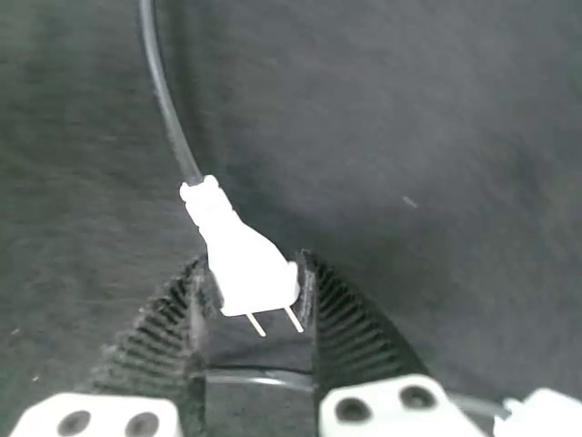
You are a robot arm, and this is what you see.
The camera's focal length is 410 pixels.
which one is more distant point x=193, y=269 or point x=110, y=377
Reply in plain English.
That would be point x=193, y=269.
How far does point x=201, y=337 sit from point x=437, y=394? A rough figure will do. Reply in plain English.
Around 5 cm.
is point x=455, y=299 behind point x=437, y=394 depth-wise
yes
Find the depth of point x=125, y=140. A rough figure will do. Reply in plain English.
Roughly 12 cm.
If I'm looking through this camera, how far away is point x=233, y=157? A rough figure will do. Reply in plain English.
The depth is 12 cm.
What's the camera depth reading for point x=201, y=337? A rough figure will do. Reply in plain English.
10 cm or so.
Length of the straight line joining point x=125, y=140 and point x=110, y=377? A rough figure will do. Reply in plain English.
It's about 6 cm.
